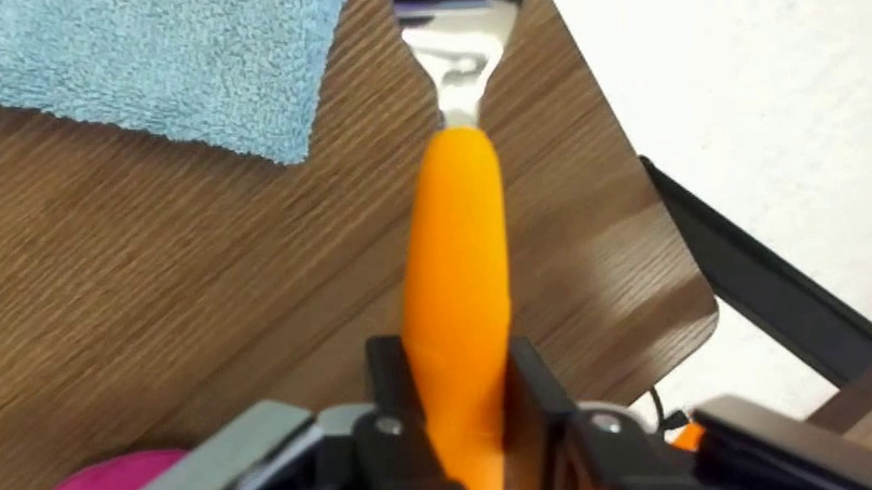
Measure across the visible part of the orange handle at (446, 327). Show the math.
Real span ≈ 2.2 cm
Opposite edges: (403, 326), (508, 329)
Span in the image = √((508 − 403)² + (329 − 326)²) = 105 px
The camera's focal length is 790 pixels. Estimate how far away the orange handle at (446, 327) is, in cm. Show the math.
Distance = focal length × real span ÷ span in the image = 790 × 2.2 ÷ 105 = 16.6 cm
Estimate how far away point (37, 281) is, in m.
0.322
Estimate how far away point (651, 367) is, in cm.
42.3
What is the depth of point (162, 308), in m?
0.339
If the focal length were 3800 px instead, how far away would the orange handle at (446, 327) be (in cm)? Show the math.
Distance = focal length × real span ÷ span in the image = 3800 × 2.2 ÷ 105 = 79.6 cm
